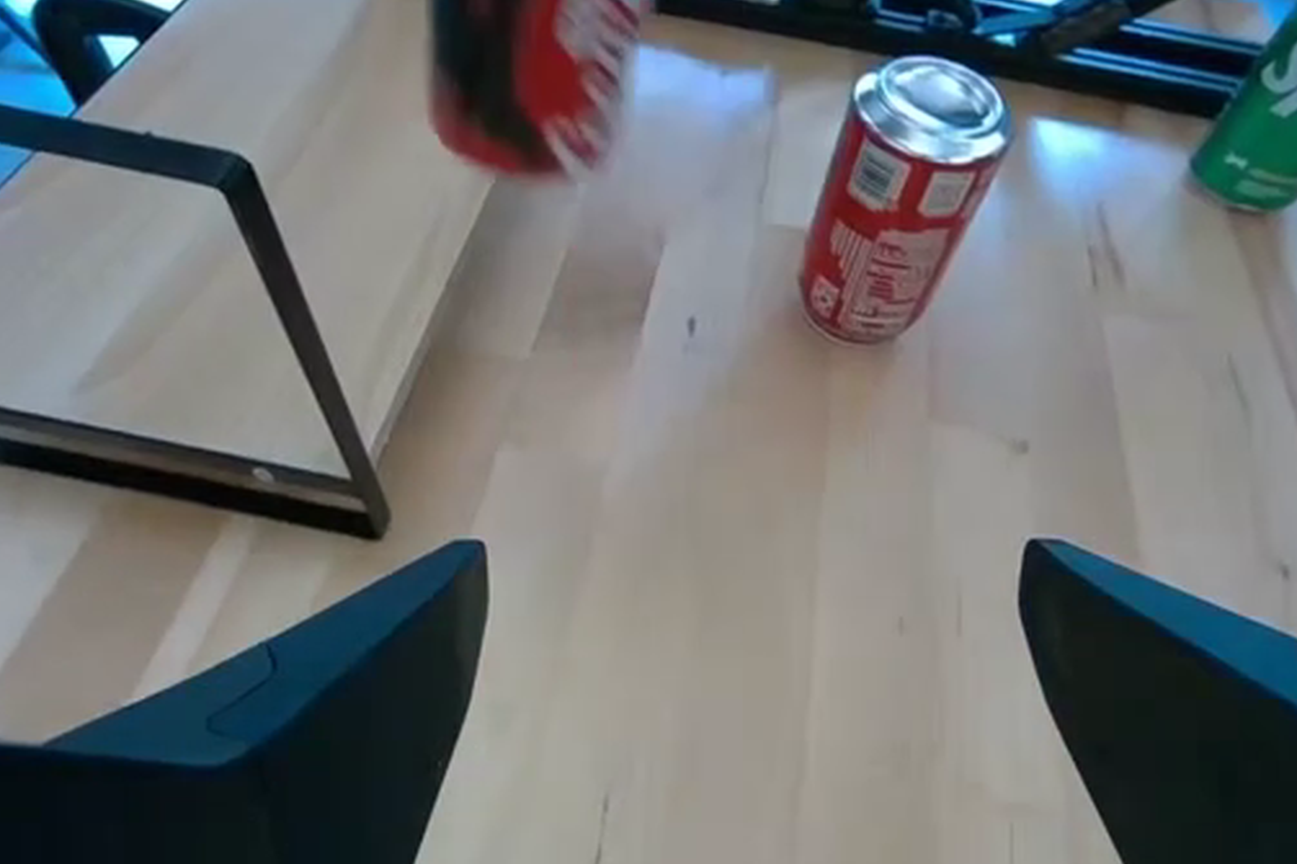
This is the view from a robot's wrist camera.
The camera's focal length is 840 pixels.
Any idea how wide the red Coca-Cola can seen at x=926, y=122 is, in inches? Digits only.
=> 2.3
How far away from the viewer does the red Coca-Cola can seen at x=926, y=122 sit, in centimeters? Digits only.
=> 31.8
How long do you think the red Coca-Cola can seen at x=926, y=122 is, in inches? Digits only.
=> 5.0
